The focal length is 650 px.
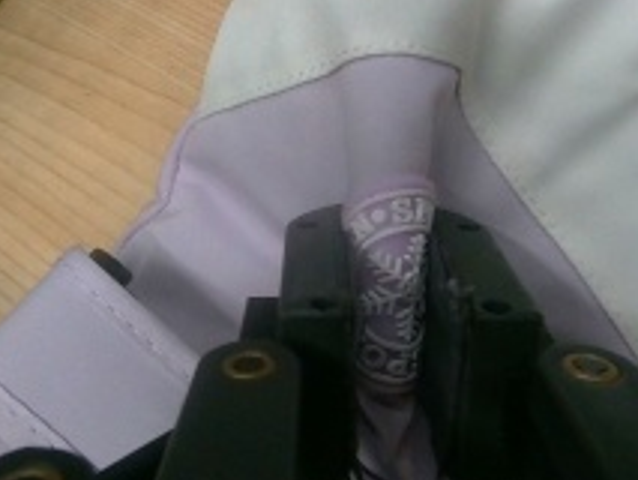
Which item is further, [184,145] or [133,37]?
[133,37]

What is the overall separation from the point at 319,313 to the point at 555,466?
2.9 cm

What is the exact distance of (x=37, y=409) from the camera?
86mm

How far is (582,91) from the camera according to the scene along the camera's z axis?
0.108 m

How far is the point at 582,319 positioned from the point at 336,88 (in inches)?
2.15

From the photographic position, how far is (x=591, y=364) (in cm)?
7.2

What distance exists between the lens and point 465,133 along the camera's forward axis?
0.107 meters

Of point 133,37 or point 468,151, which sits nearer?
point 468,151

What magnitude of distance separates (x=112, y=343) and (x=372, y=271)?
0.121ft

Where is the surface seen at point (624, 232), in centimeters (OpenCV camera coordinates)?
(5.0, -0.1, 10.7)

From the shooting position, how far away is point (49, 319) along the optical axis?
0.090 m

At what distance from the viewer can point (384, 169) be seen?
0.092m

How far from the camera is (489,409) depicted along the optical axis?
76 mm

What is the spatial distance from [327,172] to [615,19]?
0.052m

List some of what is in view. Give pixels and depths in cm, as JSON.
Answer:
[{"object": "top glove", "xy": [585, 58], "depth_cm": 10.6}]

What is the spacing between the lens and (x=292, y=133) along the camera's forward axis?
4.10 inches

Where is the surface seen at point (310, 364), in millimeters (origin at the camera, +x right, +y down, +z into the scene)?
(-1, 14, 75)

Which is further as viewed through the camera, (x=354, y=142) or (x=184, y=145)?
(x=184, y=145)
